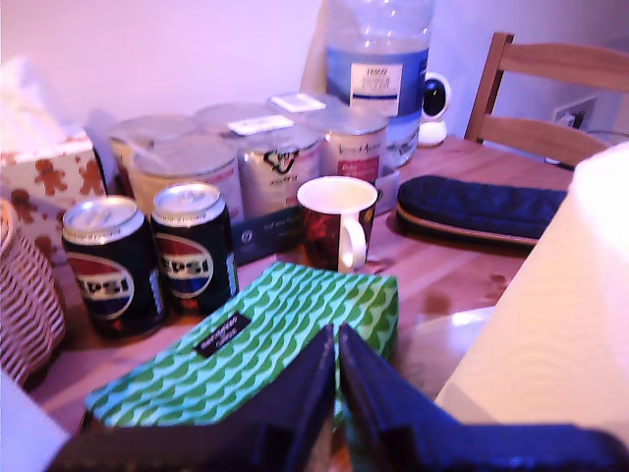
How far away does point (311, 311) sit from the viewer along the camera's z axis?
36.6 centimetres

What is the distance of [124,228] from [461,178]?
0.507 meters

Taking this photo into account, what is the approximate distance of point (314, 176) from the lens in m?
0.498

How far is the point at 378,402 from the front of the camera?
3.39 inches

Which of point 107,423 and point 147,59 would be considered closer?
point 107,423

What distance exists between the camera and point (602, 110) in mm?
1618

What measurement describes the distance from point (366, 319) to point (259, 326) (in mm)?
98

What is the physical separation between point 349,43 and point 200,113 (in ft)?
0.758

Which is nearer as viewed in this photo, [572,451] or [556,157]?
[572,451]

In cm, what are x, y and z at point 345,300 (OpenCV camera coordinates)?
(2.0, 4.8, 36.0)

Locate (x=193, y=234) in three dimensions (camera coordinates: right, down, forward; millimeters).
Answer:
(-104, -6, 362)

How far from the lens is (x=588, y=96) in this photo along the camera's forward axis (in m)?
1.491

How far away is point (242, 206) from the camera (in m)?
0.477

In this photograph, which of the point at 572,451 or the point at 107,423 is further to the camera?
the point at 107,423

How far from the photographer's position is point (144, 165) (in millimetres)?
422

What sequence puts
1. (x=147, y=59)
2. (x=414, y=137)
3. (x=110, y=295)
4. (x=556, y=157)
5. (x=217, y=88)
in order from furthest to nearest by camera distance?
(x=556, y=157)
(x=414, y=137)
(x=217, y=88)
(x=147, y=59)
(x=110, y=295)

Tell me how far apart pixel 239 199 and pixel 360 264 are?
14.5 cm

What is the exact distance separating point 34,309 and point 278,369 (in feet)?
0.605

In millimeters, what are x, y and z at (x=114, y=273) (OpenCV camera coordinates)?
(-162, 25, 350)

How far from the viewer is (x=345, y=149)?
0.513 meters

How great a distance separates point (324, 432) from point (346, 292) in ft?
0.867

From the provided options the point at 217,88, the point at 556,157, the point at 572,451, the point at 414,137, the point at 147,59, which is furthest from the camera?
the point at 556,157

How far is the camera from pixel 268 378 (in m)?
0.331
